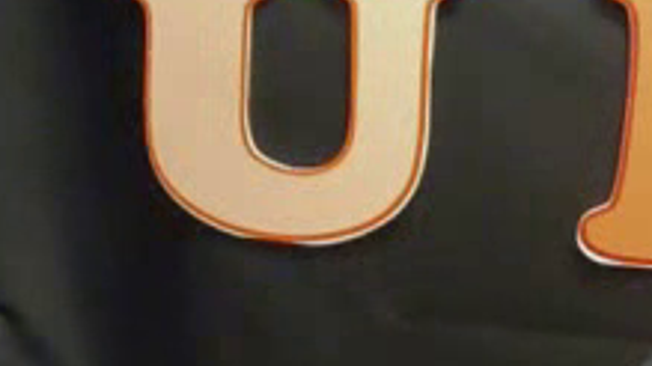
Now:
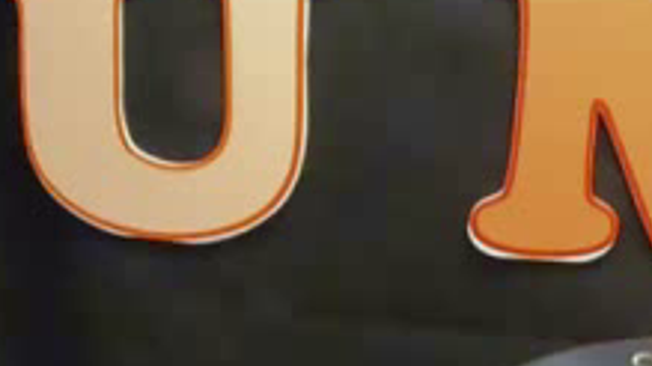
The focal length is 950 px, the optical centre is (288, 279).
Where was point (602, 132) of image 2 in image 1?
out of view
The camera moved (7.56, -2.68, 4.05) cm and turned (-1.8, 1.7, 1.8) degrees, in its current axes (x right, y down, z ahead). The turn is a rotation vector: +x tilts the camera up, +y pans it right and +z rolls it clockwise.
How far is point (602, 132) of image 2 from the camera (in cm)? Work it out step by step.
Same point in image 1: out of view, so can't triangulate
Depth by eye ≈ 70.1 cm
